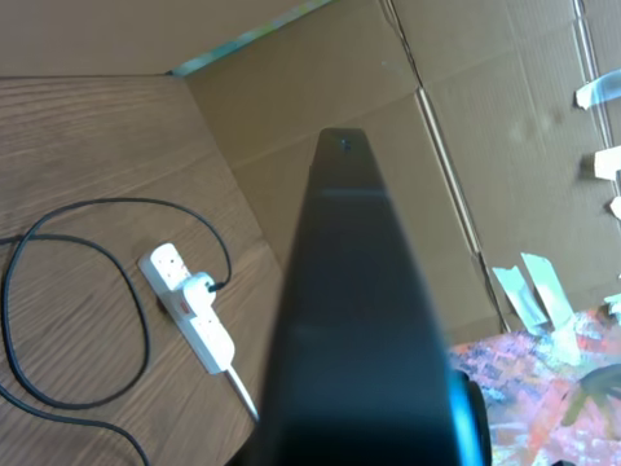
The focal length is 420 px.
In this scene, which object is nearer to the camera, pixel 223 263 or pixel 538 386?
pixel 223 263

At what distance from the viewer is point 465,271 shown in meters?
0.93

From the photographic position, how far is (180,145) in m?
0.80

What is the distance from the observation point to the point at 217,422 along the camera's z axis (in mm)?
619

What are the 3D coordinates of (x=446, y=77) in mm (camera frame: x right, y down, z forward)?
(270, -307, 808)

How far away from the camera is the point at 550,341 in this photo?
3.171 feet

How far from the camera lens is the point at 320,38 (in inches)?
32.49

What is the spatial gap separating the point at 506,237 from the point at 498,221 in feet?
0.14

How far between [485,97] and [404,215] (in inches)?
11.41

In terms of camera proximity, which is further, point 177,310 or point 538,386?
point 538,386

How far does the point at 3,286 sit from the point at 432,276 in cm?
78.6

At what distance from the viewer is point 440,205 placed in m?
0.89

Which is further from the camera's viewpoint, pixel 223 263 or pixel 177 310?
pixel 223 263

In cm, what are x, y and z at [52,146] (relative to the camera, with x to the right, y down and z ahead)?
(-31.2, -10.5, 53.2)

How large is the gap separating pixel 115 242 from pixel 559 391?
1.06 meters

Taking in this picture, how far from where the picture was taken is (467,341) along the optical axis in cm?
99.5

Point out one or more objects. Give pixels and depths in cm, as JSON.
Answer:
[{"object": "socket", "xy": [192, 308], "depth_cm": 58.2}, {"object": "cardboard wall", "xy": [470, 154], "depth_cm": 84.8}]

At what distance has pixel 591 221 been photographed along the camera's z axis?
0.85 metres
